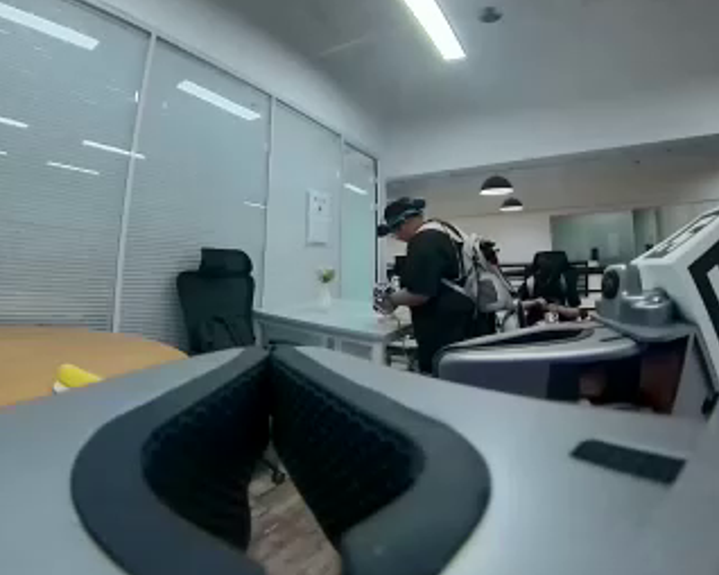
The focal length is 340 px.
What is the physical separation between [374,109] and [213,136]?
2582 mm

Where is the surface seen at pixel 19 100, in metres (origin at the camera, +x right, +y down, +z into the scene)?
(-1.408, -0.700, 0.819)

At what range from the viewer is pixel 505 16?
103.61 inches

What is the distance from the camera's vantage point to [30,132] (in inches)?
35.53

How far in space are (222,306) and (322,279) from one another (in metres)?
0.70

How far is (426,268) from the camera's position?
1663 mm

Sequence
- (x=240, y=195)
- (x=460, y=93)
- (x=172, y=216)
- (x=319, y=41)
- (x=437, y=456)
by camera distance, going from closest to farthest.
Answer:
(x=437, y=456) → (x=172, y=216) → (x=240, y=195) → (x=319, y=41) → (x=460, y=93)

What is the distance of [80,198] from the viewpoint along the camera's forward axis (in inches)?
46.12

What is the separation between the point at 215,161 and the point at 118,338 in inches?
46.61

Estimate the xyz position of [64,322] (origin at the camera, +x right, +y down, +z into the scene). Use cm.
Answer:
(-127.7, 24.5, 120.7)

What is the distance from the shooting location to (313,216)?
109.84 inches

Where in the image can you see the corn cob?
(75, 379)

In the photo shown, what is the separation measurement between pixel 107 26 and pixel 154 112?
1.786 feet

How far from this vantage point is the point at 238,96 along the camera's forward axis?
6.287 ft

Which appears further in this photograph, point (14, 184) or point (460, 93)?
point (460, 93)

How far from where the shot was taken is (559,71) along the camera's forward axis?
3.28 metres

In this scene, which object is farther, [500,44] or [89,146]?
[500,44]

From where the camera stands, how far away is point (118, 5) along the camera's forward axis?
107.0 cm
